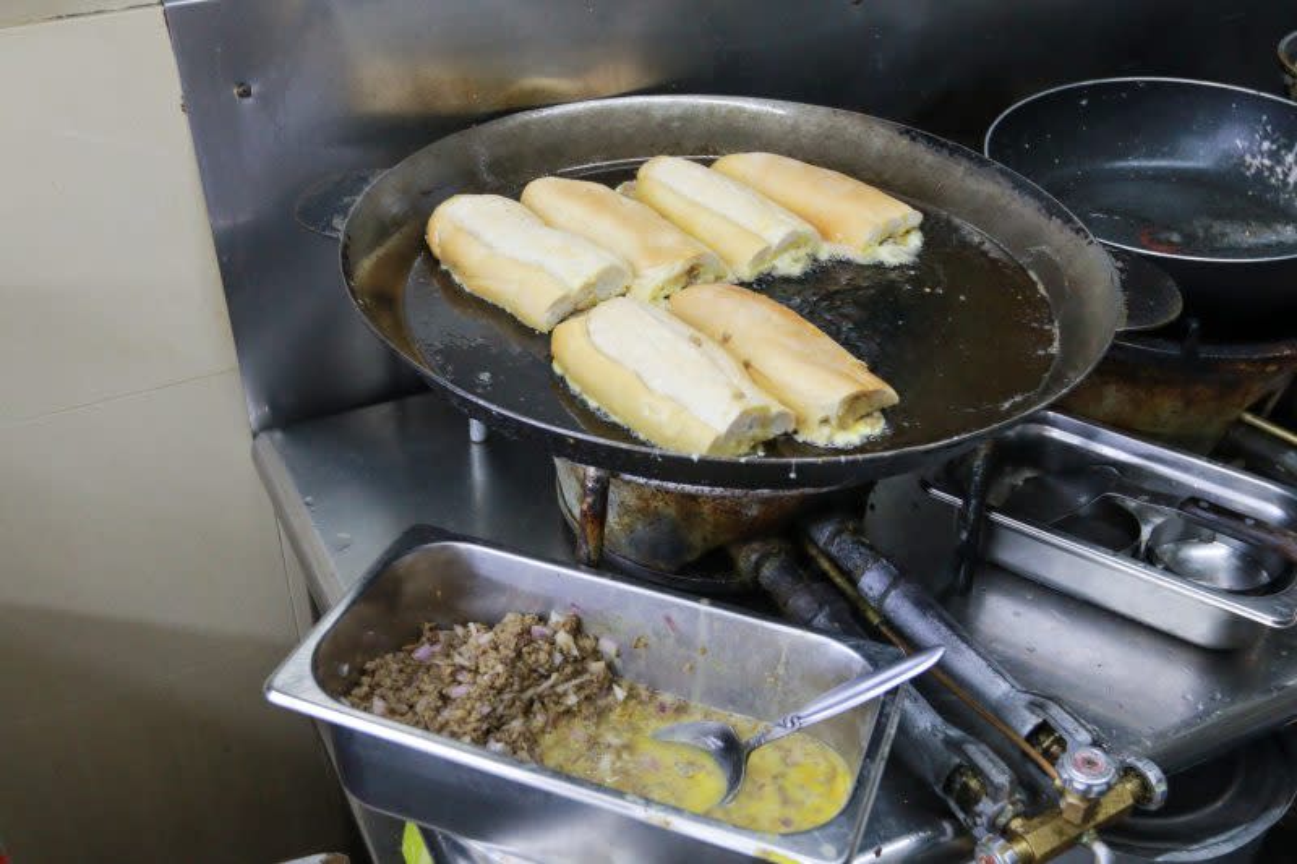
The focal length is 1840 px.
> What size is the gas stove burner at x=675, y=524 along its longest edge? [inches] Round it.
7 inches.
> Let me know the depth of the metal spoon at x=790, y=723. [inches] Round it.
39 inches.
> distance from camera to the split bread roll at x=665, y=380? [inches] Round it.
43 inches.
